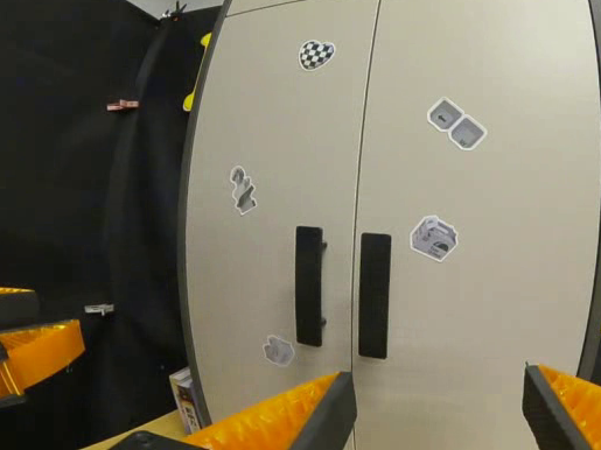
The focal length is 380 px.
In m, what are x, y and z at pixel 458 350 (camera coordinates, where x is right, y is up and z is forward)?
(0.148, -0.146, 0.329)

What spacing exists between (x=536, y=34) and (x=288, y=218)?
0.358 metres

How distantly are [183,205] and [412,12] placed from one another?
395 mm

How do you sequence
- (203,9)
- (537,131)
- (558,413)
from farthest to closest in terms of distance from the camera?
(203,9), (537,131), (558,413)

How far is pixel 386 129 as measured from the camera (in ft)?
1.180

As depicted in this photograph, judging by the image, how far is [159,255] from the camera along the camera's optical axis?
3.650ft

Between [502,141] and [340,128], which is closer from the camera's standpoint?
[502,141]

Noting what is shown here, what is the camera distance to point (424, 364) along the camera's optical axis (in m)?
0.346

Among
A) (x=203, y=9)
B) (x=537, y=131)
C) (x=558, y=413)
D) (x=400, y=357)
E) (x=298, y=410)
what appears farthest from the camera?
(x=203, y=9)

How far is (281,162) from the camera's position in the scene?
0.425m

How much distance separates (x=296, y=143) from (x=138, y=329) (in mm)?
1007

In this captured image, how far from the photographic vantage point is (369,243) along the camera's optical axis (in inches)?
14.35

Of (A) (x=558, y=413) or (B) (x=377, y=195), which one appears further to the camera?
(B) (x=377, y=195)

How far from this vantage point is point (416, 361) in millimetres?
350

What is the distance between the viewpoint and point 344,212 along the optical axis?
0.384m

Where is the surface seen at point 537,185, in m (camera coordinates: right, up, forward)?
(0.216, 0.041, 0.291)

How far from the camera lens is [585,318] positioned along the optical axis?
27.0cm

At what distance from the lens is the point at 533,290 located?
29.4 centimetres

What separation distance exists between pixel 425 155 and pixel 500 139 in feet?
0.249

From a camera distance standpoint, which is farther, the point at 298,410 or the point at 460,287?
the point at 460,287

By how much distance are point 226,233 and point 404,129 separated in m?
0.255

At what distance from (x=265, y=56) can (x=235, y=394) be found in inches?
20.25

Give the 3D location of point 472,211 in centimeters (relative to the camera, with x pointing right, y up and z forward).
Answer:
(15.9, 1.4, 32.0)
